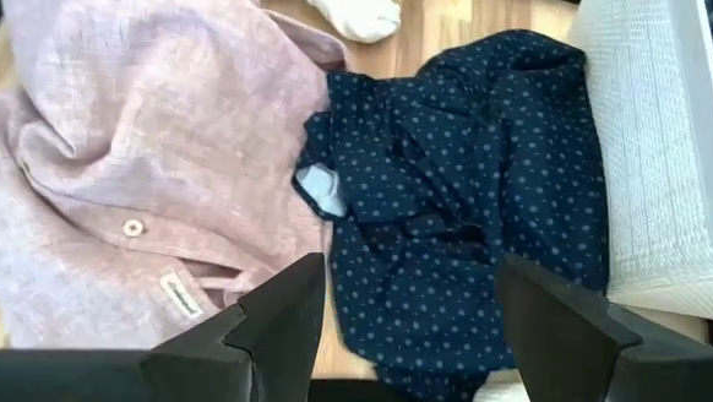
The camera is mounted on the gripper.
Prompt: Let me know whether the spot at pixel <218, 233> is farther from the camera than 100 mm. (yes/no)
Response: Yes.

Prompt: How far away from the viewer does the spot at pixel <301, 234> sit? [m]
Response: Roughly 0.349 m.

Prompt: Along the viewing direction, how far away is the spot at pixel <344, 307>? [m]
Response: Roughly 0.331 m.

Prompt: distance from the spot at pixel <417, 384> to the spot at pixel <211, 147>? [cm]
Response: Roughly 25.6 cm.

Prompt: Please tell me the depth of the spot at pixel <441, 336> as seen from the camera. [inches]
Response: Roughly 12.4 in.

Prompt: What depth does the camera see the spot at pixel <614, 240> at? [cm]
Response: Roughly 30.3 cm.

